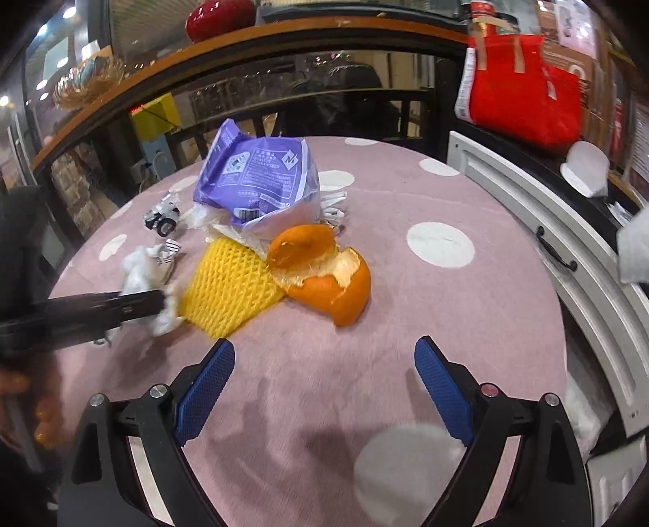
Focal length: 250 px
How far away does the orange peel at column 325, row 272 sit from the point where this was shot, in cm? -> The orange peel at column 325, row 272 sits about 16.5 centimetres away.
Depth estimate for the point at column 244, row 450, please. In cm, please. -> The point at column 244, row 450 sits about 11.7 centimetres away.
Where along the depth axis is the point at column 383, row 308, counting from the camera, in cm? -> The point at column 383, row 308 sits about 18.2 centimetres away.
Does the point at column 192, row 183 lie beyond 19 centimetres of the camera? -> yes
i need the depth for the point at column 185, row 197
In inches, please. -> Roughly 14.8 inches from the viewpoint.
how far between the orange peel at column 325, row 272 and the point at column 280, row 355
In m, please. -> The distance is about 0.065 metres.
